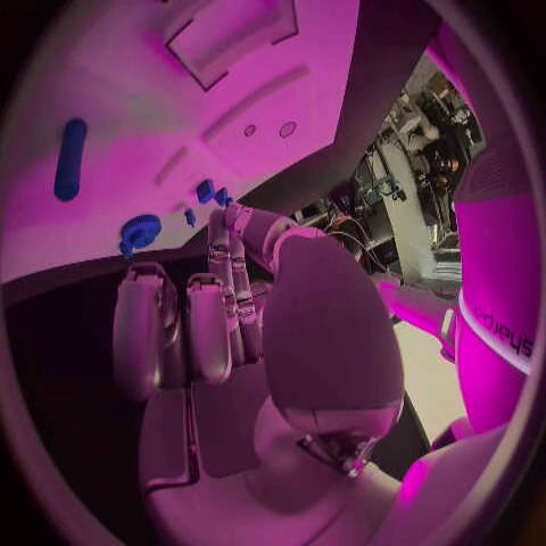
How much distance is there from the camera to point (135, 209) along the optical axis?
0.144 m

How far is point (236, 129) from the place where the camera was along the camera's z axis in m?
0.127

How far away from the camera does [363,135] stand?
24.4 cm

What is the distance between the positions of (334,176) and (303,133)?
31.5 cm

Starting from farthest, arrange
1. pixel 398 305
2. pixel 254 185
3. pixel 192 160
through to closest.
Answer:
1. pixel 398 305
2. pixel 254 185
3. pixel 192 160

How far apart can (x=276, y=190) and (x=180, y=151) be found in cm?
25.7

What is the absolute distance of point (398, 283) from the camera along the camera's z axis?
38.9 cm

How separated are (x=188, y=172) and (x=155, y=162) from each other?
0.141 feet

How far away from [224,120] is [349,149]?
312 millimetres

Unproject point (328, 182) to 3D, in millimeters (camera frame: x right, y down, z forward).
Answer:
(194, -237, 459)

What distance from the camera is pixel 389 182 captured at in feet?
3.806

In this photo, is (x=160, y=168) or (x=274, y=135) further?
(x=274, y=135)

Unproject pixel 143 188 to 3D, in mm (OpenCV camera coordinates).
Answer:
(-140, -74, 126)

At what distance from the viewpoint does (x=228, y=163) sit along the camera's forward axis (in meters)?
0.172

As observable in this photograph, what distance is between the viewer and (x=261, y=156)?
19.2 cm

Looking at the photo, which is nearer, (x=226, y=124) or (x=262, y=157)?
(x=226, y=124)

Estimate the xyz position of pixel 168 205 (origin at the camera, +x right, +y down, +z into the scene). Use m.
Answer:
(-0.143, -0.074, 0.181)

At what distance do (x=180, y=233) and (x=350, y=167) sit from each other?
0.500 m

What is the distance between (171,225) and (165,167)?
5.12 inches

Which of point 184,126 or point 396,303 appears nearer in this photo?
point 184,126

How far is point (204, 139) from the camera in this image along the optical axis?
0.399 ft

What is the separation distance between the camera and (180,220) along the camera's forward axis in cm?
23.4

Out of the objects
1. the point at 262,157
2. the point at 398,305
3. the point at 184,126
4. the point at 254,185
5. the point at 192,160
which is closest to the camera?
the point at 184,126
